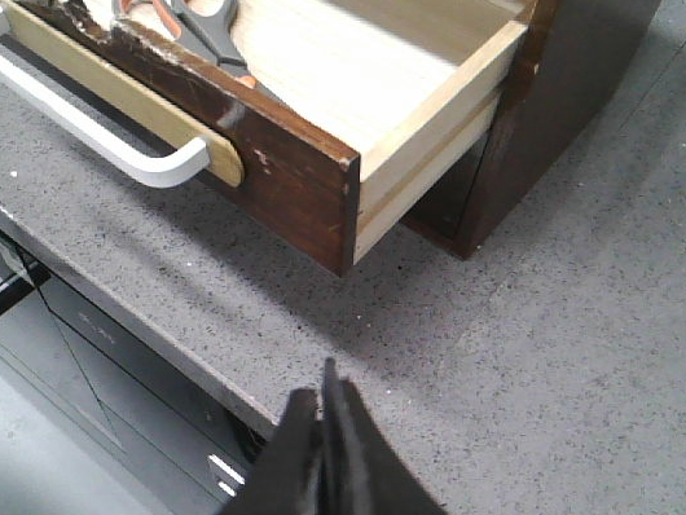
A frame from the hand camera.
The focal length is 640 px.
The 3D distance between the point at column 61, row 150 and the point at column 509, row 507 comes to 40 centimetres.
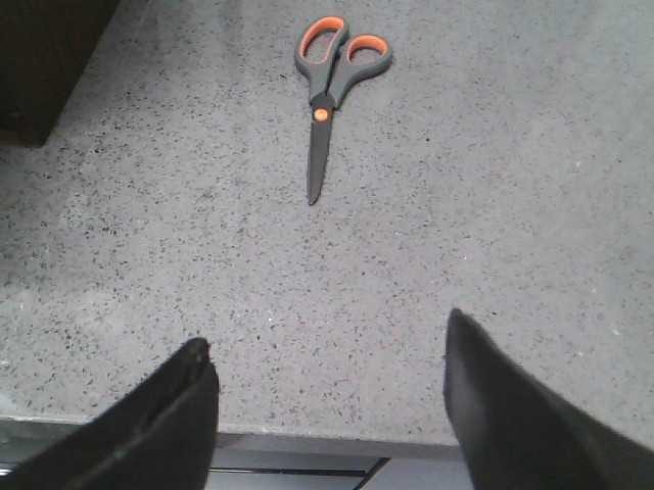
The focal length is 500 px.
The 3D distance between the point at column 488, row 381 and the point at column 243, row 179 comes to 27 centimetres.
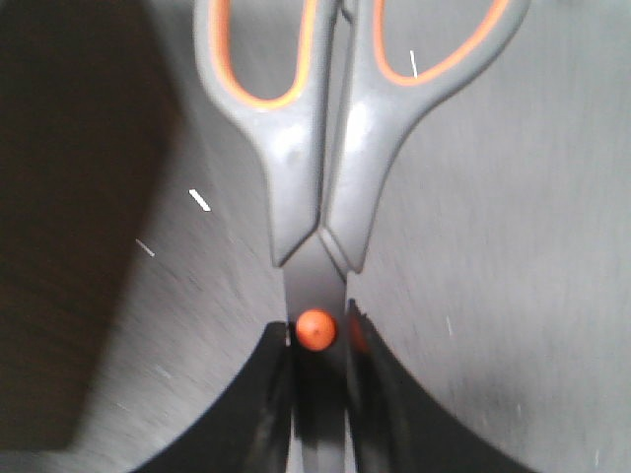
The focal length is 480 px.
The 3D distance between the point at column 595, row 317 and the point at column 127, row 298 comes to 34 centimetres.
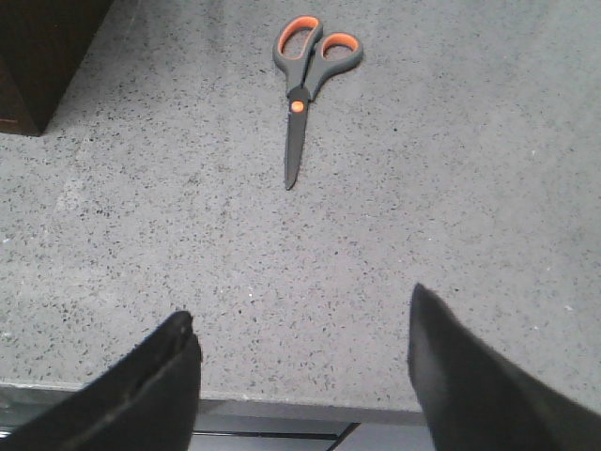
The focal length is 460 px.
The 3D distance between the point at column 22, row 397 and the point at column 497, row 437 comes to 26 centimetres.
